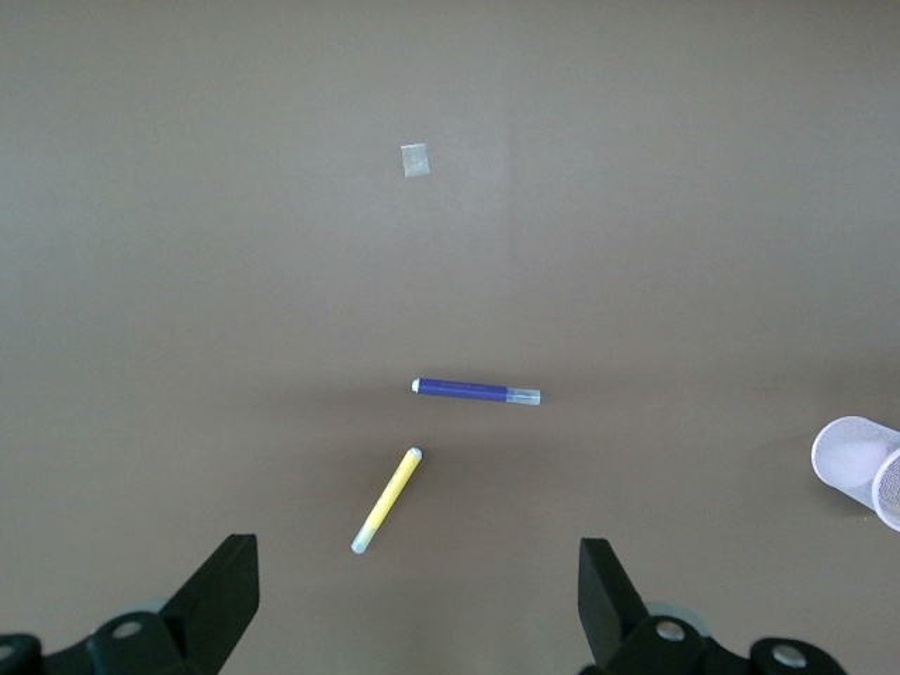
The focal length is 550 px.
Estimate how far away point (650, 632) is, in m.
0.105
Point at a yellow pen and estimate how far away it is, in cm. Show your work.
Position in the image: (387, 498)
Opposite edges: (354, 553), (418, 448)
Apparent span = √((418 − 354)² + (553 − 448)²) = 123 px
Physical span ≈ 13.7 cm
Depth = focal length × physical span / apparent span = 550 × 13.7 / 123 = 61.3 cm
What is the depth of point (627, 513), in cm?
58.9
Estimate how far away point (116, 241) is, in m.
0.540
